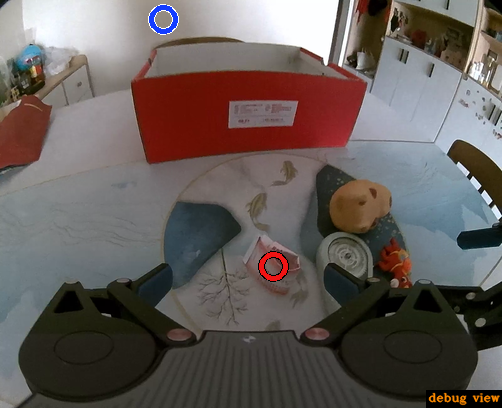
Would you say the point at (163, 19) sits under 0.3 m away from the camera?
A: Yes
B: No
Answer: B
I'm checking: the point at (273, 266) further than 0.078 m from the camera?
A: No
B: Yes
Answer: B
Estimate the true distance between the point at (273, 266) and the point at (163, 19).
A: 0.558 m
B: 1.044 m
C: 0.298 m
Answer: B
